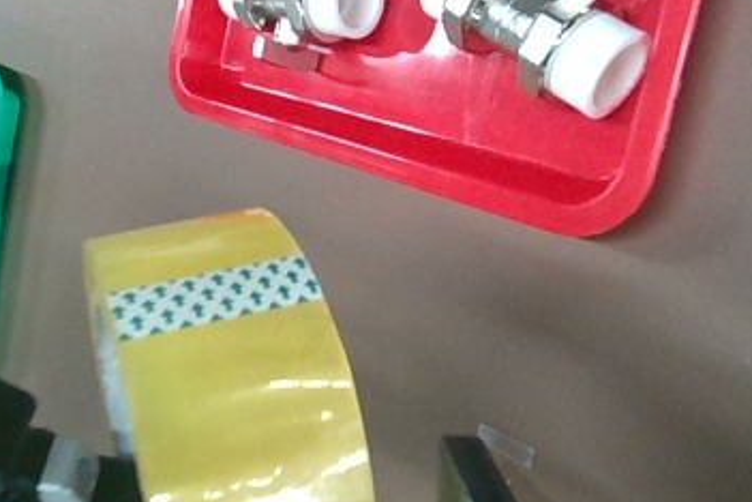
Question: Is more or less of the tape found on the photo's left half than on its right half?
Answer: More

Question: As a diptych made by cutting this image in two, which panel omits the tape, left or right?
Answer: Right

